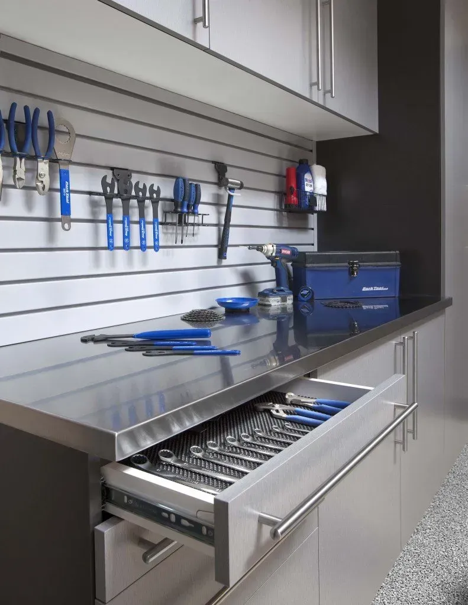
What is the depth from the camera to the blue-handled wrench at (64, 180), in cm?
135.5
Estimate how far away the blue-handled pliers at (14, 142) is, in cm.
125.9
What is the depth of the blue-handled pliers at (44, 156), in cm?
130.9
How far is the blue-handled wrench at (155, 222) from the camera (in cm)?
162.5
